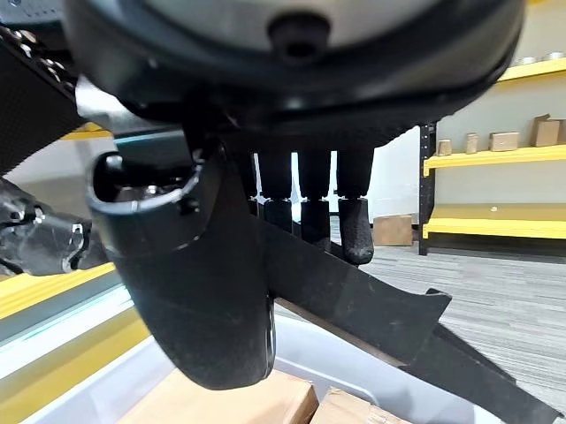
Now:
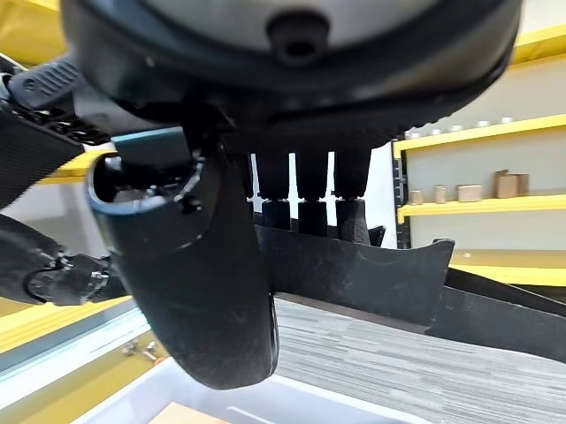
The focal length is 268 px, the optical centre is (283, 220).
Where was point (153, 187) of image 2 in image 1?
moved
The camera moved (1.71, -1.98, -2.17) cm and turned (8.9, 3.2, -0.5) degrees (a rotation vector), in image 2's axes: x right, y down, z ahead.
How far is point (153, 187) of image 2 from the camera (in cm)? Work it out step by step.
In image 1: it moved, so can't triangulate
Depth ≈ 9.1 cm
